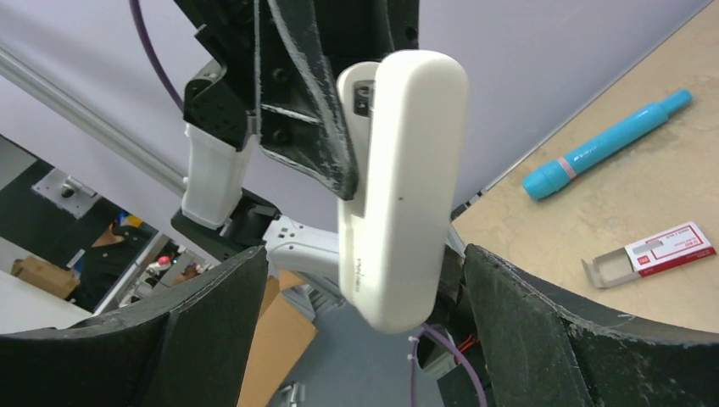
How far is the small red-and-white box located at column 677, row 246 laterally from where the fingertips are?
327 millimetres to the right
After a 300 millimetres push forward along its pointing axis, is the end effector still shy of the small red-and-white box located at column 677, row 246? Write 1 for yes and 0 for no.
0
